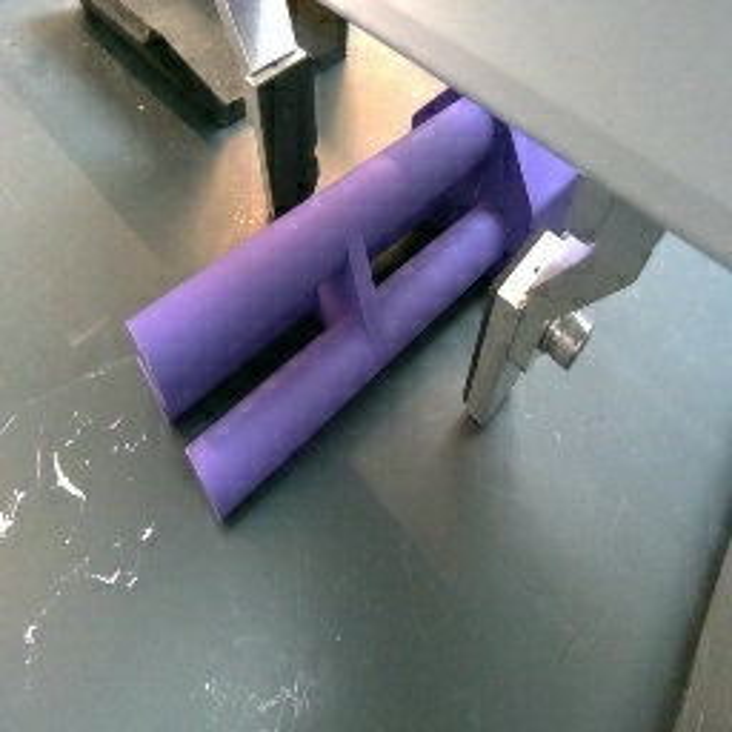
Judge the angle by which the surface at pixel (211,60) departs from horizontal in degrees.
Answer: 0
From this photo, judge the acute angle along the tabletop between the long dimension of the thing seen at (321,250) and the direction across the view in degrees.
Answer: 41
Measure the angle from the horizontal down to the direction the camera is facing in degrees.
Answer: 52
